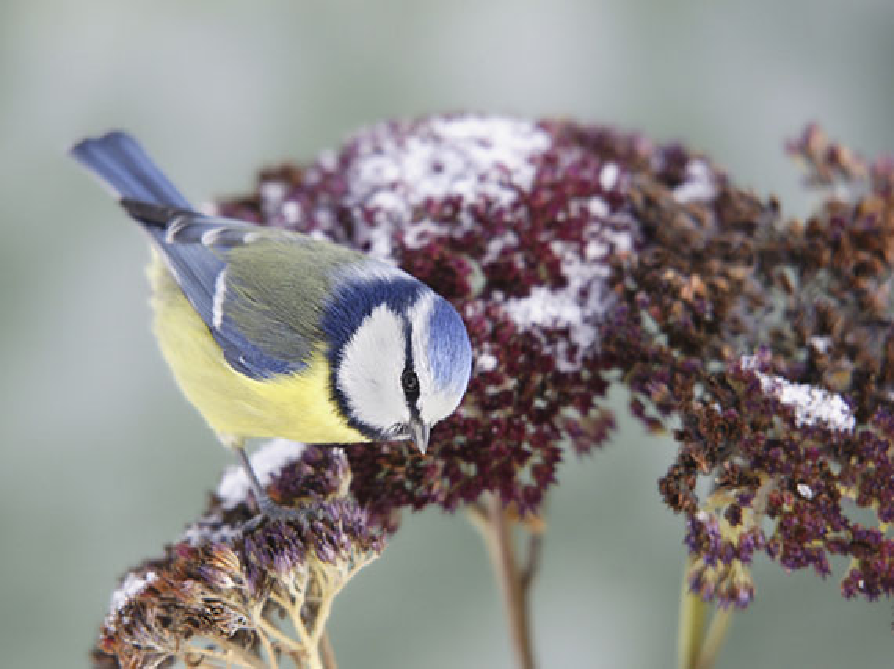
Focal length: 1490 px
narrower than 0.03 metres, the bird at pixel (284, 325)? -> nope
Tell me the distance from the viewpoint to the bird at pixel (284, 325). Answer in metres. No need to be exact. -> around 0.32 metres
